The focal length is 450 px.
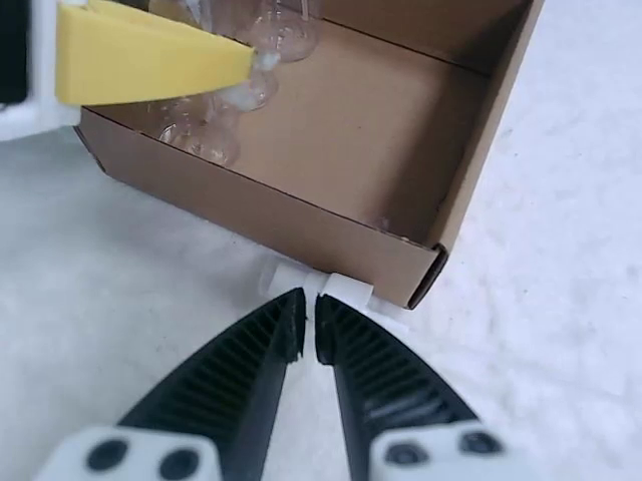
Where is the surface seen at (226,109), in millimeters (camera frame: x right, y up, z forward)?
(-58, 74, 255)

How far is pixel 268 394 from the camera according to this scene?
0.351 feet

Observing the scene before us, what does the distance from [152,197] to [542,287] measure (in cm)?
20.3

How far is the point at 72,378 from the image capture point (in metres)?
0.19

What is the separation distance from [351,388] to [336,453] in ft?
0.34

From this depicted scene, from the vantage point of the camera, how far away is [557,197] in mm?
251

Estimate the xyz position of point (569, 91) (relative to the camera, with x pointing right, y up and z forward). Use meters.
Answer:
(0.154, 0.096, 0.292)

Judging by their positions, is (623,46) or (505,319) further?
(623,46)

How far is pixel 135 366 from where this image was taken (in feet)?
0.64

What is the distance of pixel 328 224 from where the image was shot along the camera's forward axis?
0.18 metres

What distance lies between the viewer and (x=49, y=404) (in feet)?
0.60

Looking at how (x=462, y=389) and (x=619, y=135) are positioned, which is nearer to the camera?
(x=462, y=389)

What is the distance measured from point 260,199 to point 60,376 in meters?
0.11

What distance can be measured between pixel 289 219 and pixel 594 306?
6.05 inches

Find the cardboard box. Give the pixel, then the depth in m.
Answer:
[300,214], 0.180 m

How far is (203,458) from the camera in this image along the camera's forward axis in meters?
0.07

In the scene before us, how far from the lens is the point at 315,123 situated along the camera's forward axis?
0.878 ft

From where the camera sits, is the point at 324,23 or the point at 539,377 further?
the point at 324,23
